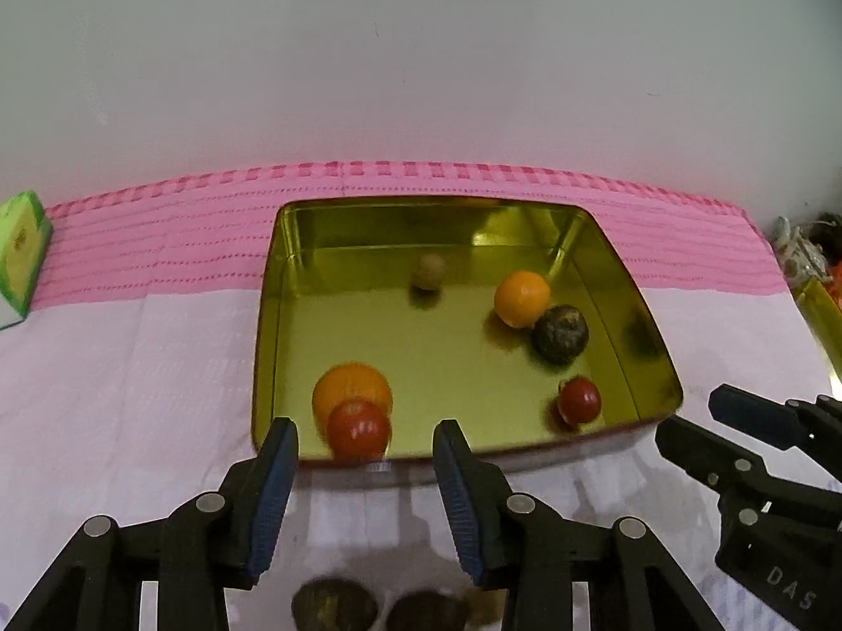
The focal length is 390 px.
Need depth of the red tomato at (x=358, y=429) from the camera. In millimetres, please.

Approx. 158mm

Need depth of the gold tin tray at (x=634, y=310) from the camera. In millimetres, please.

Approx. 212mm

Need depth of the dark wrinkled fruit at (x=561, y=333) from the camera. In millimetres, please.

Approx. 224mm

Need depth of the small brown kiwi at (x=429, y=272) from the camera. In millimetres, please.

Approx. 260mm

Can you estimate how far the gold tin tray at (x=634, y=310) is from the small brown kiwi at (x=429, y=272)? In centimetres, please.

Approx. 14cm

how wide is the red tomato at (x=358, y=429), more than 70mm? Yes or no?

No

